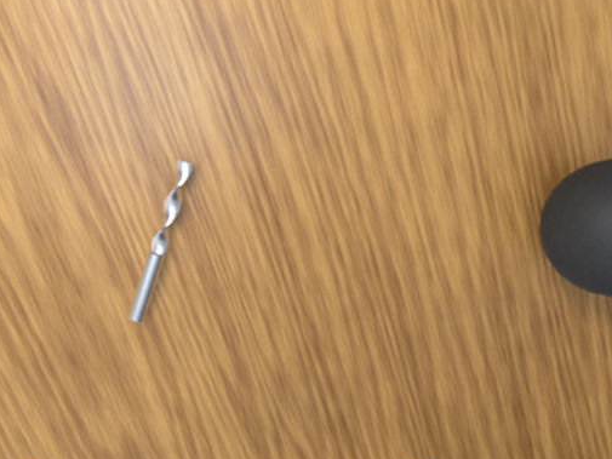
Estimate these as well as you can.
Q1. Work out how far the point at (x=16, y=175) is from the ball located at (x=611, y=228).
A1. Roughly 24.1 cm.

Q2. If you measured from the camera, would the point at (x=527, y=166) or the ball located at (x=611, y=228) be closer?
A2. The ball located at (x=611, y=228).

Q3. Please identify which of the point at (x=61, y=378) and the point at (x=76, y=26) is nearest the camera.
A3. The point at (x=76, y=26).

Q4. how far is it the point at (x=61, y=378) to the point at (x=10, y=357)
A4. Roughly 2.5 cm.

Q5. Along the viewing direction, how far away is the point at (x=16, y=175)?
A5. Roughly 23.6 cm.

